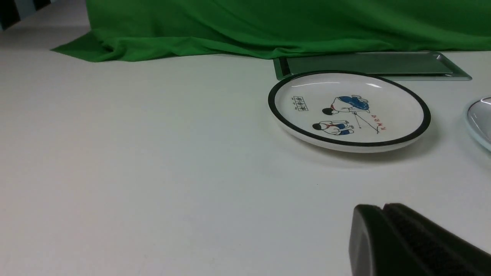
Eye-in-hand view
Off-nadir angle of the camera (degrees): 56°
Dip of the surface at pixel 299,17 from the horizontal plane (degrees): 89°
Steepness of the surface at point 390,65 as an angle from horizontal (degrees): 1°
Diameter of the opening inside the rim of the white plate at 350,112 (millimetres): 178 mm
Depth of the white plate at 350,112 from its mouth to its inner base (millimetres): 18 mm
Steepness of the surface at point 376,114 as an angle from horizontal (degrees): 2°
